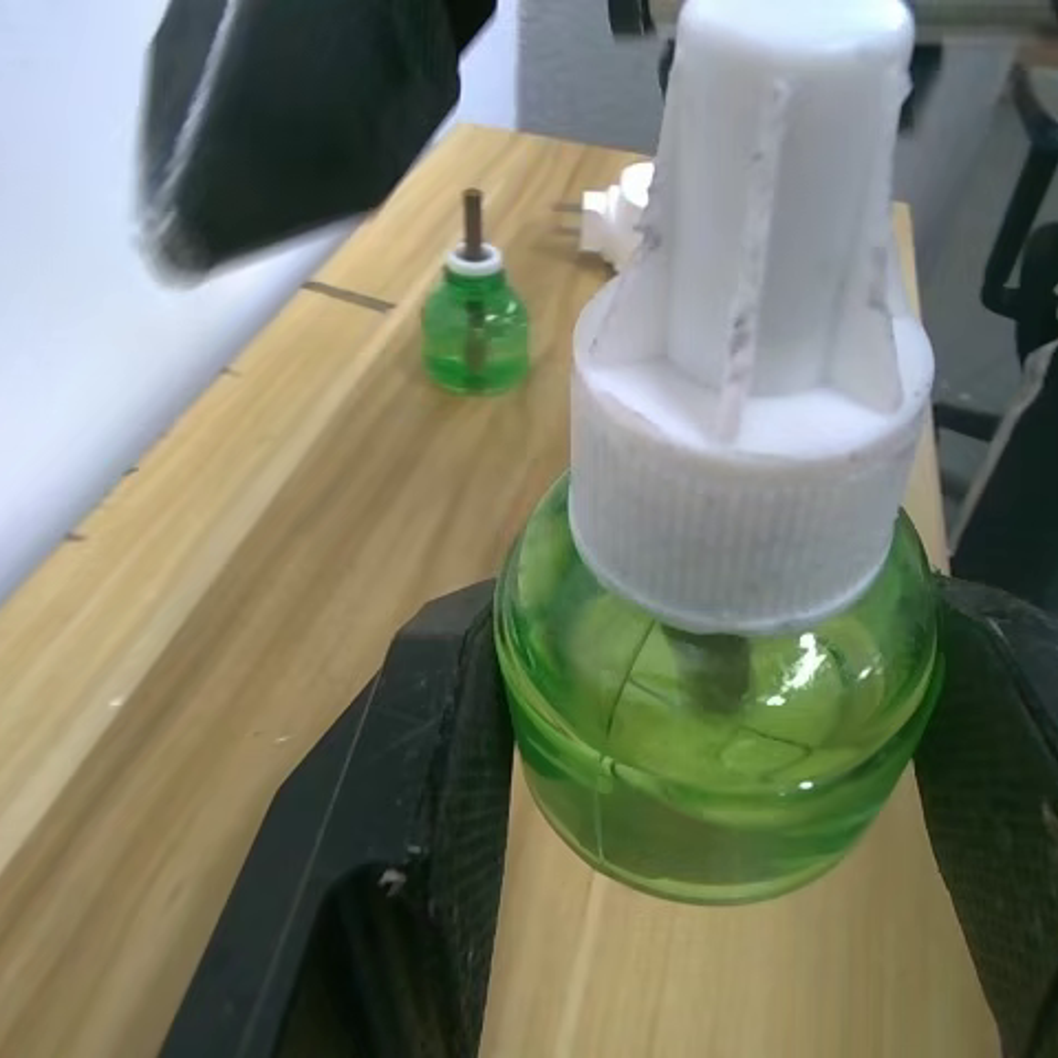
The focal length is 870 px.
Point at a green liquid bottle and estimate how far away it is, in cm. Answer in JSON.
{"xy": [693, 728], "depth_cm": 6.9}
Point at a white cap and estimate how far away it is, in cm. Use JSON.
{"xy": [752, 373], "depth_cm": 5.6}
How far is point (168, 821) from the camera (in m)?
0.218
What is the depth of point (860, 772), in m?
0.073
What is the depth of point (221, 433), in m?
0.317
